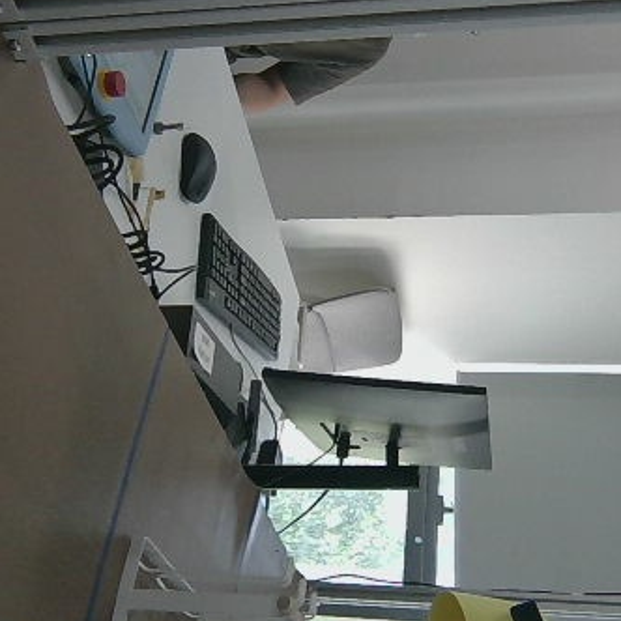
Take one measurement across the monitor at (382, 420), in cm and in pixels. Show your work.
Actual span ≈ 31.3 cm
Edge pixels: (285, 412), (488, 429)
Span in pixels = √((488 − 285)² + (429 − 412)²) = 204 px
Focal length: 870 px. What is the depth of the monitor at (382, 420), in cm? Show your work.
Distance = focal length × actual span / span in pixels = 870 × 31.3 / 204 = 133.5 cm
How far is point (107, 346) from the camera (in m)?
0.834
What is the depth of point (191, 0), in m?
0.607
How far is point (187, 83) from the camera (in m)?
1.324
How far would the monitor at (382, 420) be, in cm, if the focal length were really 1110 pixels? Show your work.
Distance = focal length × actual span / span in pixels = 1110 × 31.3 / 204 = 170.3 cm
